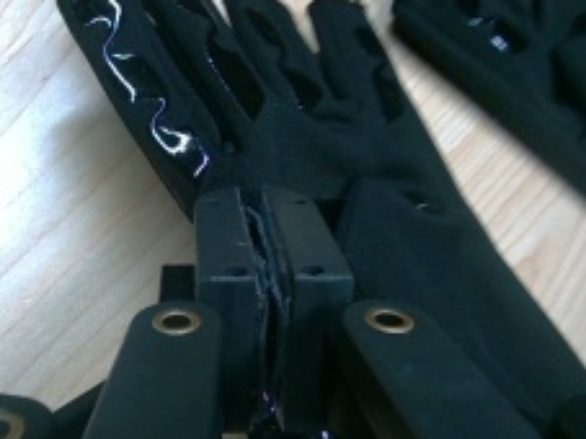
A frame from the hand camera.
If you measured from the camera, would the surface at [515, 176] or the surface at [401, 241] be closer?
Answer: the surface at [401, 241]
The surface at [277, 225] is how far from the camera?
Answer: ~9.8 cm
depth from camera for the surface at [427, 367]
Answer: ~6.8 cm
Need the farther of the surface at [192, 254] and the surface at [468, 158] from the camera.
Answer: the surface at [468, 158]
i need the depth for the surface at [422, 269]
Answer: ~15.1 cm
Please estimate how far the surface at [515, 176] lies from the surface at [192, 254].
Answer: ~11.0 cm
